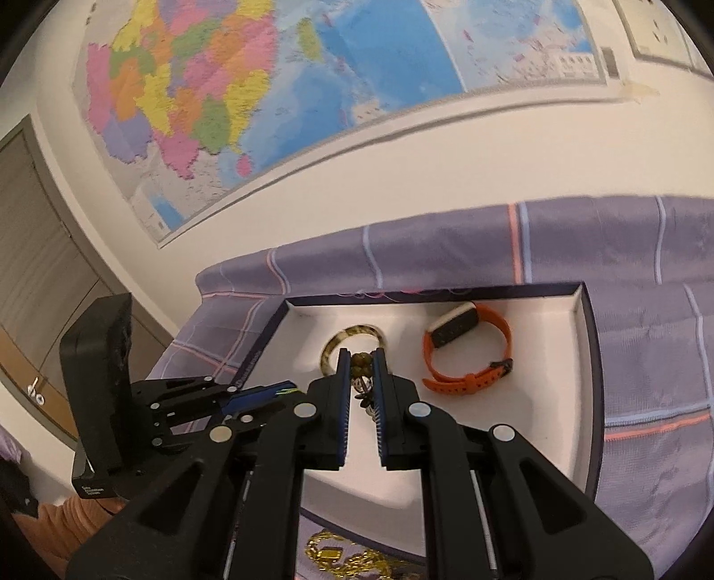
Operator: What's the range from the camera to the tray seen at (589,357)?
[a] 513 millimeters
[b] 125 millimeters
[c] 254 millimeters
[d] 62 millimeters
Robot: [b]
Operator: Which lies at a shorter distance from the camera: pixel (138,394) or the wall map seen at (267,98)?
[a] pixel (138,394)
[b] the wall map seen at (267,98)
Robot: [a]
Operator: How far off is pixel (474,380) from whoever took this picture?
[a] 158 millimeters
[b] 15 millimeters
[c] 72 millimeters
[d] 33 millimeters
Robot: [a]
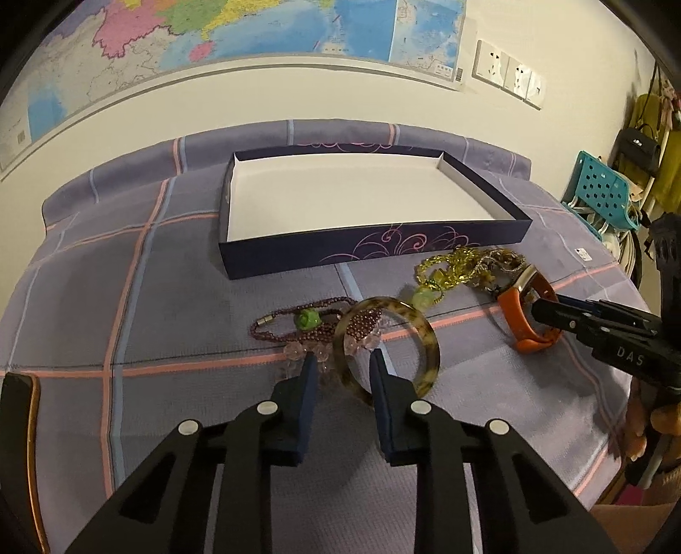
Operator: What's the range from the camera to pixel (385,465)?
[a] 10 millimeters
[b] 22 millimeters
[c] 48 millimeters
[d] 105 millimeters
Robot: [d]
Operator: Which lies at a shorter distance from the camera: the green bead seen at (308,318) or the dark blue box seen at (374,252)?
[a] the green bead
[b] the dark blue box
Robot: [a]
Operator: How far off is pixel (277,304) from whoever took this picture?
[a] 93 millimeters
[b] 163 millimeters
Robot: [b]
